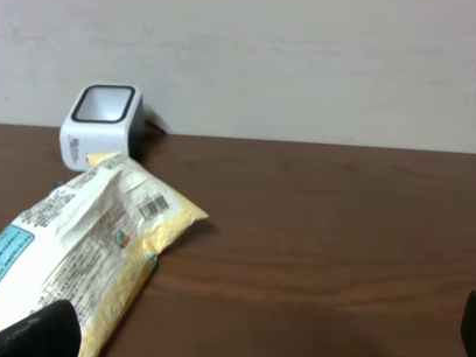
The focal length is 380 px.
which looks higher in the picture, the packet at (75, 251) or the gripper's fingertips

The packet at (75, 251).

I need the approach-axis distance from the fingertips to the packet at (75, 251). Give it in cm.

15.8 cm.

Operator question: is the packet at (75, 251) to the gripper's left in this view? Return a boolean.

True

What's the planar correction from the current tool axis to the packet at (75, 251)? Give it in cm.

Left: 13.7 cm, down: 8.1 cm.

